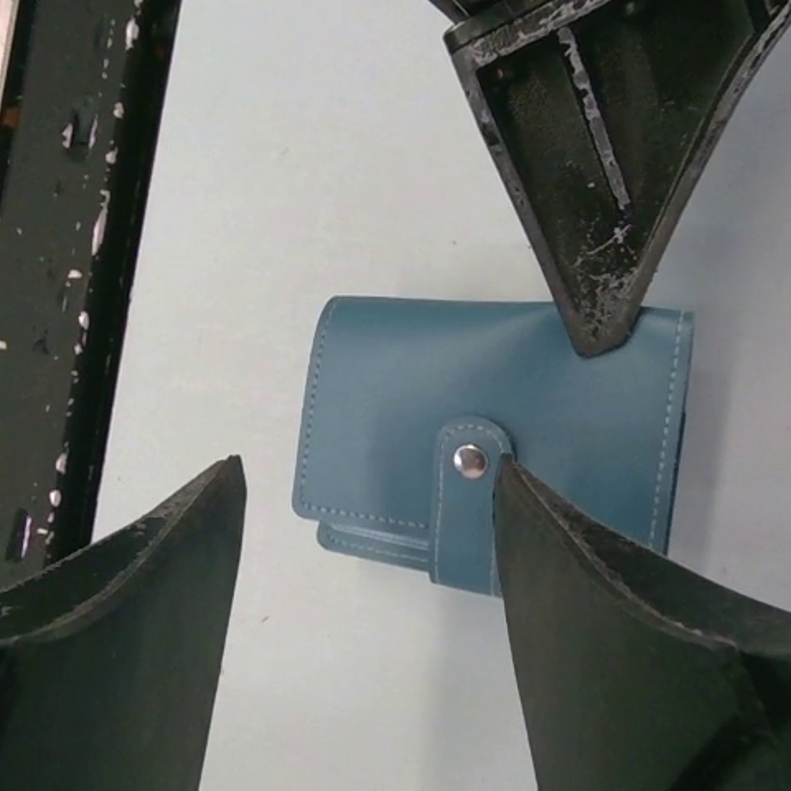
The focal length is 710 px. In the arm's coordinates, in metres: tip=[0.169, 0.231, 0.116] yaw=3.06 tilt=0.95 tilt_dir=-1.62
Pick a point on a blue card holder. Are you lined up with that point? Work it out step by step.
Blue card holder: pixel (452, 383)
Going straight down, the gripper lands at: (375, 465)
Gap right in the picture ≈ 0.022 m
Gap up in the picture ≈ 0.023 m
Picture right, in the arm's axes = (cos(yaw), sin(yaw)) = (cos(3.06), sin(3.06)) = (-0.997, 0.082)
Picture up, in the arm's axes = (-sin(yaw), cos(yaw)) = (-0.082, -0.997)
Move = gap right · picture right + gap up · picture up = 0.022 · (-0.997, 0.082) + 0.023 · (-0.082, -0.997) = (-0.024, -0.021) m
Target = tip + move = (0.169, 0.231) + (-0.024, -0.021) = (0.145, 0.210) m
Distance to move = √((-0.024)² + (-0.021)²) = 0.032 m
Lined up (within 0.02 m)? 0.032 ≥ 0.02, so no
